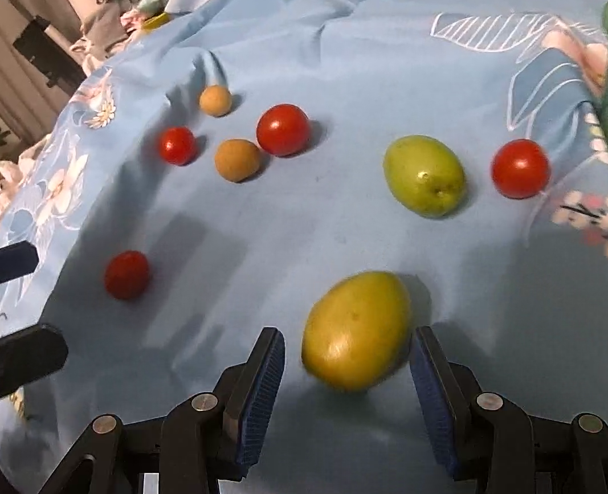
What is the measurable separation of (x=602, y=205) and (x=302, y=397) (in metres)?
0.136

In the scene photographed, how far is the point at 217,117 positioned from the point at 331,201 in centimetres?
14.1

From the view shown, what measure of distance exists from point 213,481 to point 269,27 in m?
0.326

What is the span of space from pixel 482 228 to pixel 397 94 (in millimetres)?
113

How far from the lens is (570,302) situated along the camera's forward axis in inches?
3.65

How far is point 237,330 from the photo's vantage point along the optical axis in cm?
15.7

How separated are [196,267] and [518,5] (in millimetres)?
359

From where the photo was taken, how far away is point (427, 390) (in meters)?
0.088

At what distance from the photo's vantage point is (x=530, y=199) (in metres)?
0.135

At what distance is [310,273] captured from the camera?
160mm

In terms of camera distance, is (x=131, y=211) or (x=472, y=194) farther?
(x=131, y=211)

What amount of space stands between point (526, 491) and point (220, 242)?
177mm

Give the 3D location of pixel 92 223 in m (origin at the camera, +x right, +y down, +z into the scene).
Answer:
(-0.137, -0.014, 0.196)

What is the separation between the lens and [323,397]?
0.405 feet

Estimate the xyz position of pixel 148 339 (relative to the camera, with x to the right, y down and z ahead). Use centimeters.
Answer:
(-8.4, 4.8, 17.1)

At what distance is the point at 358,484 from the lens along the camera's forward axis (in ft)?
0.316

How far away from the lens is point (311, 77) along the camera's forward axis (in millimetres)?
246

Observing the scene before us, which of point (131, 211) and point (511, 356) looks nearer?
point (511, 356)

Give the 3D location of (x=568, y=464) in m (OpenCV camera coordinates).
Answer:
(0.056, 0.049, 0.049)

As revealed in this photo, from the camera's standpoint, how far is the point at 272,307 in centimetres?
15.8

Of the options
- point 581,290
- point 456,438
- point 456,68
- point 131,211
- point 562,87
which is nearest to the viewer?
point 456,438

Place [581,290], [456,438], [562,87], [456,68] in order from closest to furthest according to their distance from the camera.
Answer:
[456,438] → [581,290] → [562,87] → [456,68]
